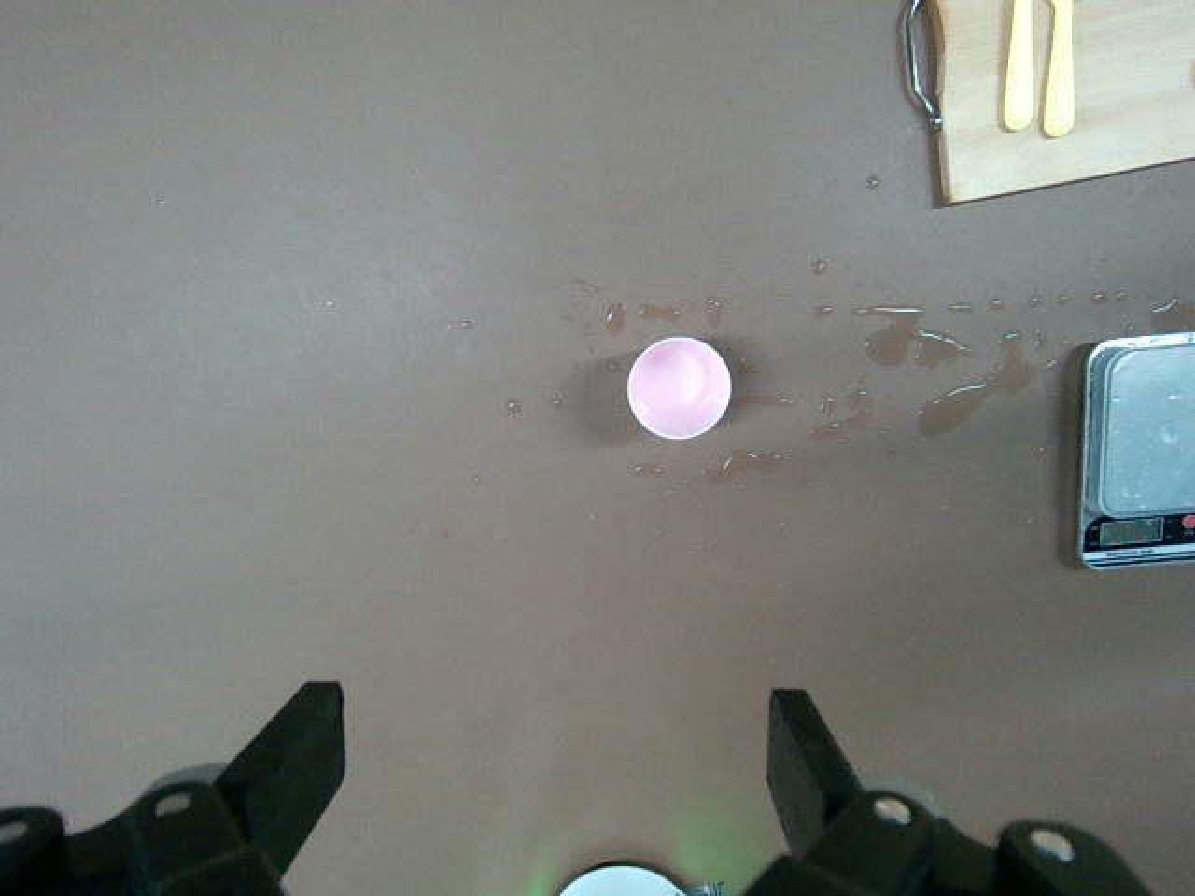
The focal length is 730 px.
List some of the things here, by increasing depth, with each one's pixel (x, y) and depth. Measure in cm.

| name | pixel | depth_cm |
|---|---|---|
| wooden cutting board | [1134, 60] | 55.7 |
| yellow handled utensil | [1018, 105] | 56.1 |
| yellow handled utensil | [1059, 111] | 56.2 |
| digital kitchen scale | [1138, 471] | 60.2 |
| pink cup | [678, 389] | 61.3 |

